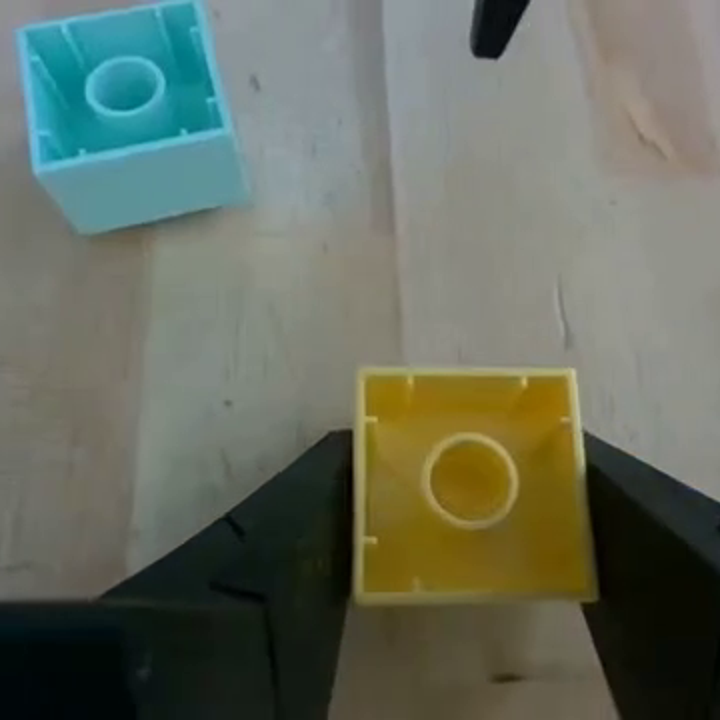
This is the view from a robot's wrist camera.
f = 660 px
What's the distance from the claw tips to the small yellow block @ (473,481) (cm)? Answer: 1.5cm from the fingertips.
